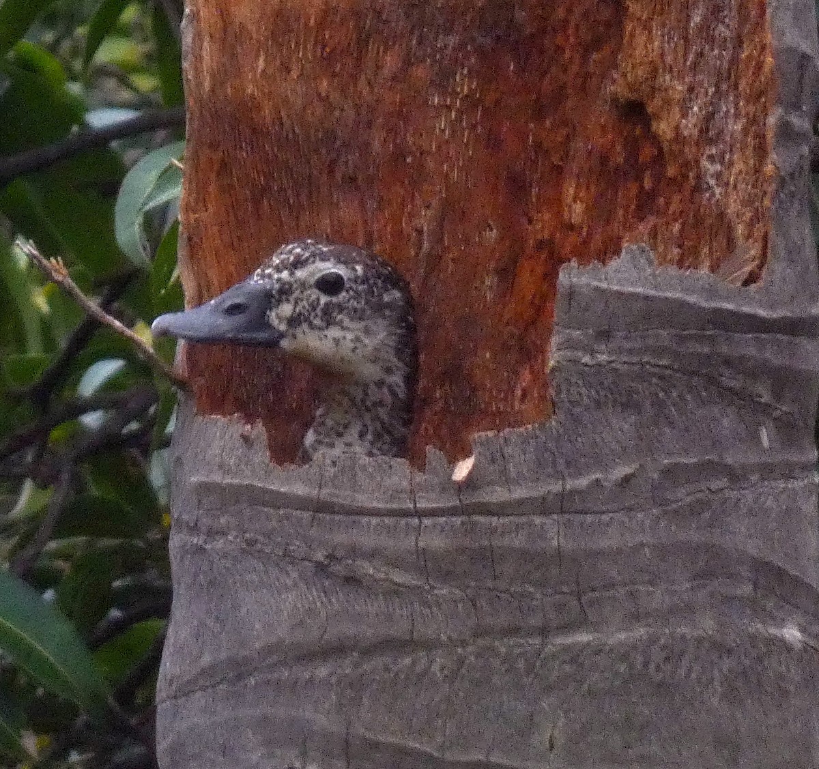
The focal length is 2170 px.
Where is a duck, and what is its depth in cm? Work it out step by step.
Position in the image: (326, 336)
Endpoints: (247, 278), (412, 408)
Apparent size = √((412 - 247)² + (408 - 278)²) = 210 px
True size ≈ 8.5 cm
Distance from the camera = focal length · true size / apparent size = 2170 · 8.5 / 210 = 87.8 cm
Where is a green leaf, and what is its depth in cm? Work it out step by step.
Position in the image: (138, 199)
Endpoints: (125, 254), (161, 147)
Apparent size = √((161 - 125)² + (254 - 147)²) = 113 px
True size ≈ 5.1 cm
Distance from the camera = focal length · true size / apparent size = 2170 · 5.1 / 113 = 97.9 cm
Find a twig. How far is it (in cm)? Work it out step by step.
Position in the image: (97, 312)
Endpoints: (17, 240), (188, 387)
Apparent size = √((188 - 17)² + (387 - 240)²) = 225 px
True size ≈ 7.9 cm
Distance from the camera = focal length · true size / apparent size = 2170 · 7.9 / 225 = 76.2 cm
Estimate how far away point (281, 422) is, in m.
0.911
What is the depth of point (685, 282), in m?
0.715
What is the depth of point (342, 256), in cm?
86.3
